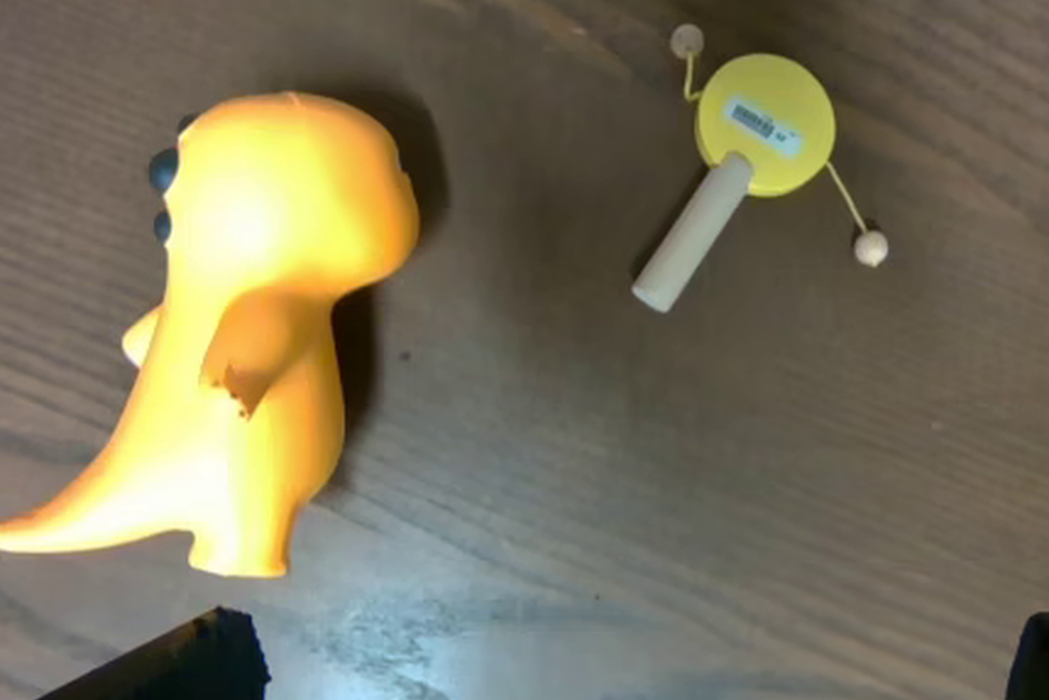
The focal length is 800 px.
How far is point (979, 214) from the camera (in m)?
0.296
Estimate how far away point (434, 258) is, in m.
0.275
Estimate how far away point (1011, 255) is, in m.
0.297
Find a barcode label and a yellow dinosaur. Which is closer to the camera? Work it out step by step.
Barcode label: pixel (747, 116), depth: about 27.7 cm
Yellow dinosaur: pixel (289, 219), depth: about 21.4 cm
Comparison: 21.4 < 27.7
Closer: yellow dinosaur
